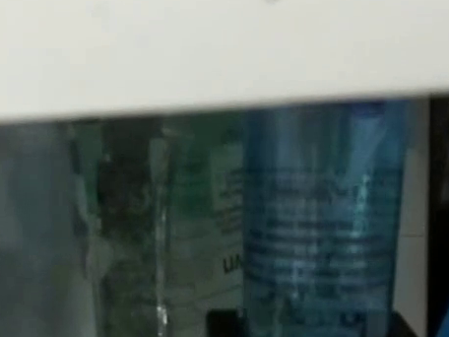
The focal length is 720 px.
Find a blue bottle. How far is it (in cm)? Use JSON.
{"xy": [324, 167], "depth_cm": 13.1}
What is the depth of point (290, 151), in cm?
13.3
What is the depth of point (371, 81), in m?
0.059
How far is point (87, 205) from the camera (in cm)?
17.5
